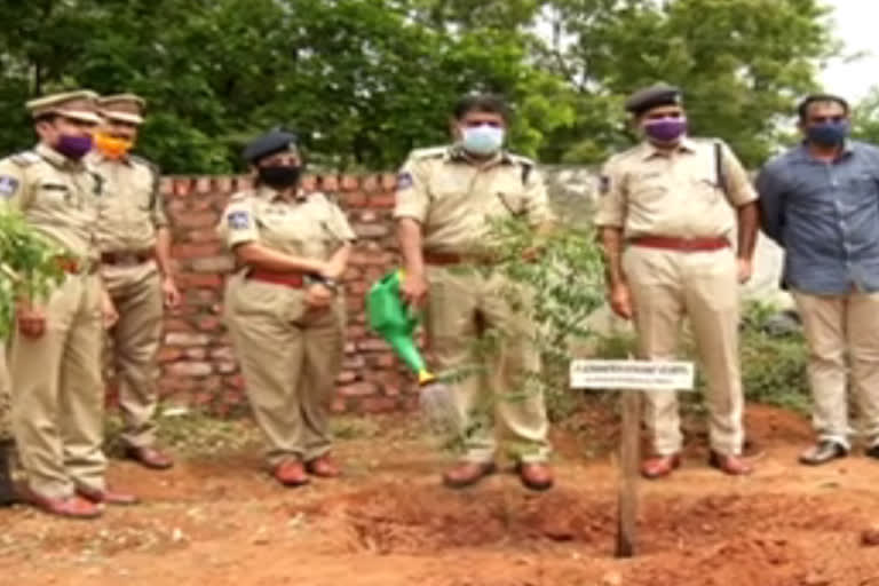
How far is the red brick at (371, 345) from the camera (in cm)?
791.8
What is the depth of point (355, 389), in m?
7.930
